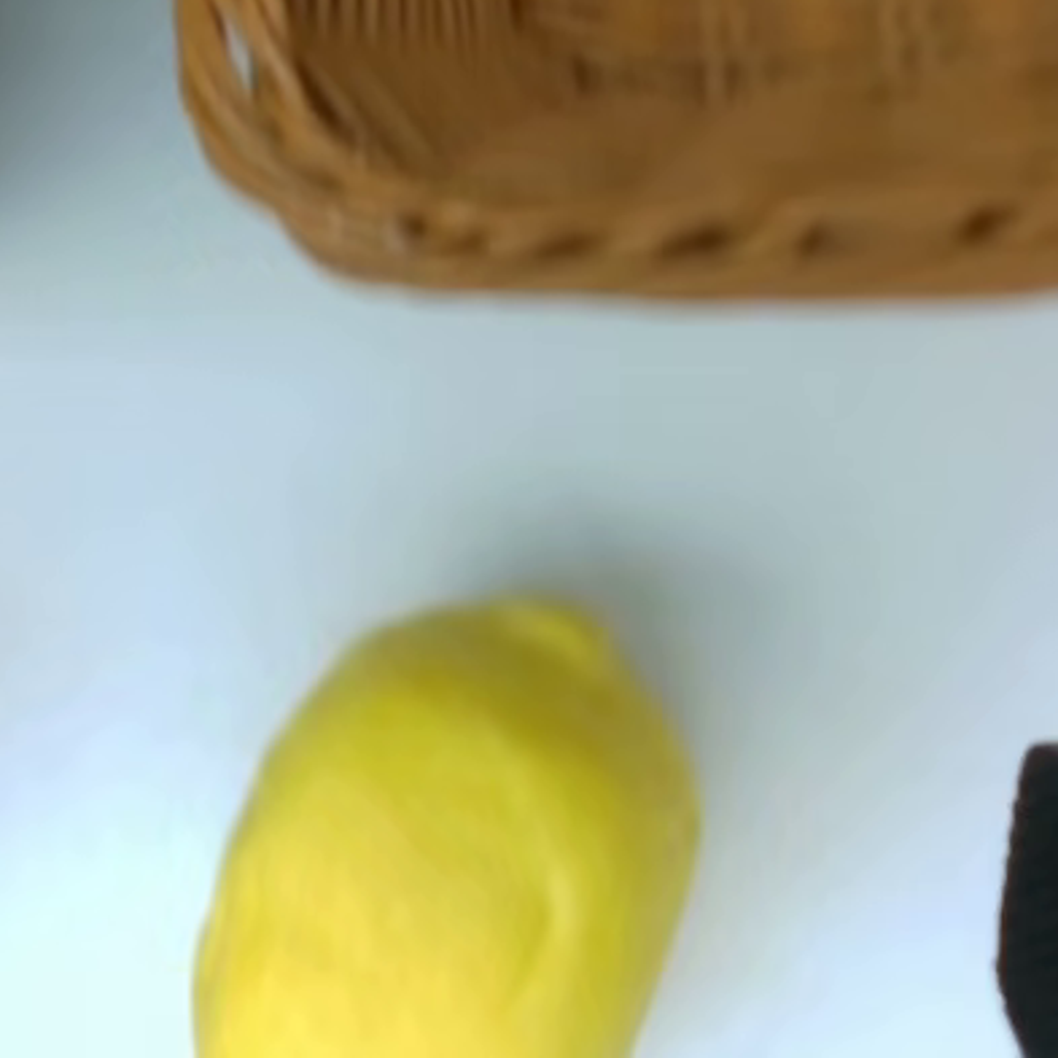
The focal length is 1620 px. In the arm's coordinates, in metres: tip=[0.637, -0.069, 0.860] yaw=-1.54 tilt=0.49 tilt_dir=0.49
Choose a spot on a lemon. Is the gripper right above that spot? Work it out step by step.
Lemon: at (453, 843)
Where the gripper would land: (499, 702)
Offset right in the picture ≈ -0.005 m
Offset up in the picture ≈ -0.015 m
Picture right, in the arm's axes = (cos(yaw), sin(yaw)) = (cos(-1.54), sin(-1.54)) = (0.031, -1.000)
Picture up, in the arm's axes = (-sin(yaw), cos(yaw)) = (1.000, 0.031)
Move = offset right · picture right + offset up · picture up = -0.005 · (0.031, -1.000) + (-0.015) · (1.000, 0.031) = (-0.015, 0.005) m
Goal = tip + move = (0.637, -0.069) + (-0.015, 0.005) = (0.622, -0.064) m
Length of the move = √((-0.015)² + 0.005²) = 0.016 m
Lined up (within 0.02 m)? 0.016 < 0.02, so yes
